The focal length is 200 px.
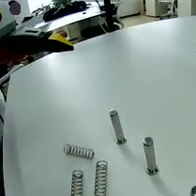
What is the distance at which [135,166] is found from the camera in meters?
0.259

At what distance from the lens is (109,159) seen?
0.933 feet

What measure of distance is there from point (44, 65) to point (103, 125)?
1.537 ft

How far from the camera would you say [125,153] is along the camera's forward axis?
0.934 feet

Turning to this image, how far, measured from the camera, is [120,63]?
55.9cm

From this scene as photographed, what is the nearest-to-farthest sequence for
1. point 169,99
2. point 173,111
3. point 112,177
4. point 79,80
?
point 112,177 → point 173,111 → point 169,99 → point 79,80

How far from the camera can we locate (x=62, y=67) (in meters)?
0.655

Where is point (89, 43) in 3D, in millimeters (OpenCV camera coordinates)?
(-44, -223, 804)

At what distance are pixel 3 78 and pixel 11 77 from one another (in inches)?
33.12

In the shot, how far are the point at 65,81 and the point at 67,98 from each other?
10.3 centimetres

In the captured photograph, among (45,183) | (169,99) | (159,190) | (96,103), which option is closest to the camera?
(159,190)

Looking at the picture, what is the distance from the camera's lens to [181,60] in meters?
0.502

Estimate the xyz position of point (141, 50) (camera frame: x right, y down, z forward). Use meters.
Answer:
(0.130, -0.156, 0.619)

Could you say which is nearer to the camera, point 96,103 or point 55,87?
point 96,103

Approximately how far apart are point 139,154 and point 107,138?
0.066 meters

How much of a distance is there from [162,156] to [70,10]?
91.58 inches

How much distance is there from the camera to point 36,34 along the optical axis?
0.318 metres

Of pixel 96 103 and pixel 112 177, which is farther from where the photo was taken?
pixel 96 103

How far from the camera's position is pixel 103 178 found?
0.252 metres

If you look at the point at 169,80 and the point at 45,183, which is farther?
the point at 169,80

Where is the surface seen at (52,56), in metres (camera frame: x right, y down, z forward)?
(-0.189, -0.168, 0.788)

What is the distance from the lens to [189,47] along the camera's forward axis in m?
0.574

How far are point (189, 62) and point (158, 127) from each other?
268mm
